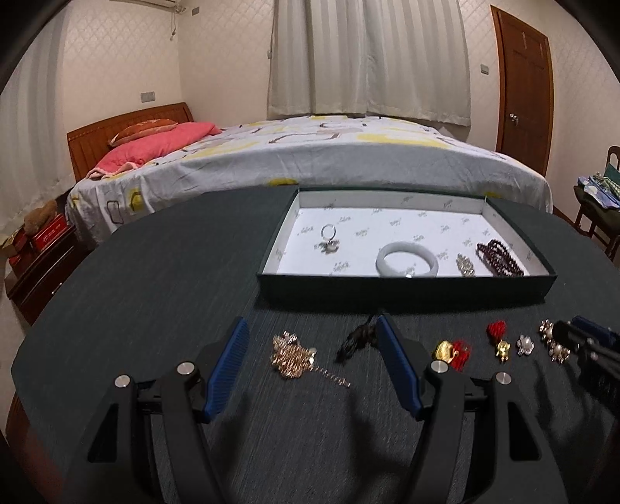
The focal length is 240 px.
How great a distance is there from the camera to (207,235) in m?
0.346

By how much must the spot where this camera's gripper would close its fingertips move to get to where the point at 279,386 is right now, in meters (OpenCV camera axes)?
(-0.024, 0.055, 0.020)

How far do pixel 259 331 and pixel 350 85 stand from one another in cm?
187.3

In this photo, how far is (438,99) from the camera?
4.408ft

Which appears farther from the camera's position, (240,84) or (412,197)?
(240,84)

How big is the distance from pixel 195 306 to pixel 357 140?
1.700ft

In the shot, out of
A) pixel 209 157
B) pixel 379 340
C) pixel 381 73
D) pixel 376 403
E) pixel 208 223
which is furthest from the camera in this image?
pixel 381 73

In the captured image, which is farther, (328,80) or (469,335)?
(328,80)

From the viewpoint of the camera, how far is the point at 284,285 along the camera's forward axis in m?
0.199

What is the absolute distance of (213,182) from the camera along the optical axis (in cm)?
59.4

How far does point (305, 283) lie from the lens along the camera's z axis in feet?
0.641

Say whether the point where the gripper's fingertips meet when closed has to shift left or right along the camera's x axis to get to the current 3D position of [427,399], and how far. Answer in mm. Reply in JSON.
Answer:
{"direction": "right", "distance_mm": 37}

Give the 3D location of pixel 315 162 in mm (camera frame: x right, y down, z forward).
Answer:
(7, -238, 543)

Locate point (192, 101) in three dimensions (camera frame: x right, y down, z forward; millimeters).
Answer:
(-1120, -1479, 1631)

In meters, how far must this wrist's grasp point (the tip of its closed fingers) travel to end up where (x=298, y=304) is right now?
0.085

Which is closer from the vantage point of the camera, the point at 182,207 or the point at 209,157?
the point at 182,207

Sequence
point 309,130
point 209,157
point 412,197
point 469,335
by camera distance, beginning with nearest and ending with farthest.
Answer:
point 469,335, point 412,197, point 209,157, point 309,130

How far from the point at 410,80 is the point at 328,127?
1.103 metres

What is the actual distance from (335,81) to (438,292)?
6.059ft

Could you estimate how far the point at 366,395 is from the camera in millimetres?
140

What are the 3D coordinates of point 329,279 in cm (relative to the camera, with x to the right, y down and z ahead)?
(1.3, 1.5, 18.9)

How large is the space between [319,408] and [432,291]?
13.1cm

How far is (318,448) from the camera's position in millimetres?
113

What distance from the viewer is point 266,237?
1.049 ft

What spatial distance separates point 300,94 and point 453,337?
6.377 feet

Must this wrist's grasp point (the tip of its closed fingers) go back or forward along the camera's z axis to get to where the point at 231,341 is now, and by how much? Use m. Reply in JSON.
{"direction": "back", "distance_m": 0.037}

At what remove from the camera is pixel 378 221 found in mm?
326
